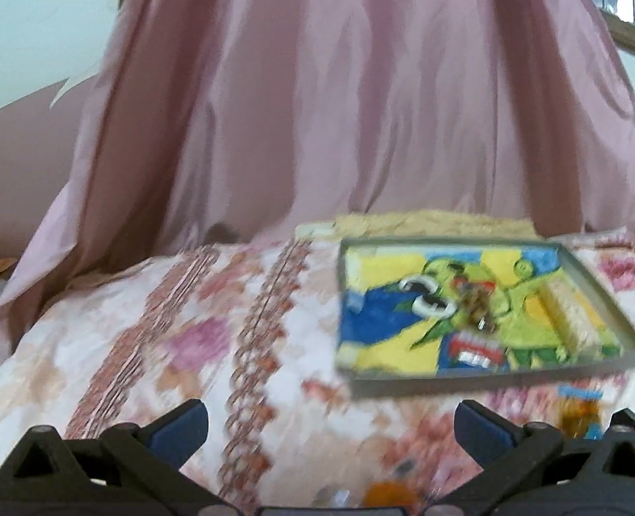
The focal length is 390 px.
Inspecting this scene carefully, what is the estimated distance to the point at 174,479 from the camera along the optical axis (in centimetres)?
6.4

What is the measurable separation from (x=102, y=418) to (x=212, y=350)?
0.467ft

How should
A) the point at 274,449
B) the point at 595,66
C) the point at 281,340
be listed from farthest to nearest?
the point at 595,66
the point at 281,340
the point at 274,449

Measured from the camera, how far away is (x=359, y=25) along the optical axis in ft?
1.983

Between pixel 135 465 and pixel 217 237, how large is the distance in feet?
2.093

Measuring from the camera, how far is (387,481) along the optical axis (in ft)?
0.957

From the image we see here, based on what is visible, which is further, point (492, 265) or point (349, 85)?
point (349, 85)

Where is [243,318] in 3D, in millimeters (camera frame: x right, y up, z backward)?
(-82, -65, -417)

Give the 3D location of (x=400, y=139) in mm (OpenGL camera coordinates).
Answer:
(147, 218, -665)

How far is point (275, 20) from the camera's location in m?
0.545

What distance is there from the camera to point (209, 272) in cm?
56.4

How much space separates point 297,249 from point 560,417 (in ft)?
1.425

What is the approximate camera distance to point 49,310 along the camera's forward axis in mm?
457

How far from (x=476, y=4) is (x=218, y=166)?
524 mm

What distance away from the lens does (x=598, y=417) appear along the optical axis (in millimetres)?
322

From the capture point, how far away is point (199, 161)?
61.3cm

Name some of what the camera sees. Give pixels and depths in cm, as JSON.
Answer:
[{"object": "bed", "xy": [120, 345], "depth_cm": 43.0}, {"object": "small brown snack", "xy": [477, 308], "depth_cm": 41.3}, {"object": "orange packet", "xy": [583, 415], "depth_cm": 32.6}, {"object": "tray", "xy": [630, 337], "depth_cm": 34.5}]

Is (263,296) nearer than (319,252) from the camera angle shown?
Yes
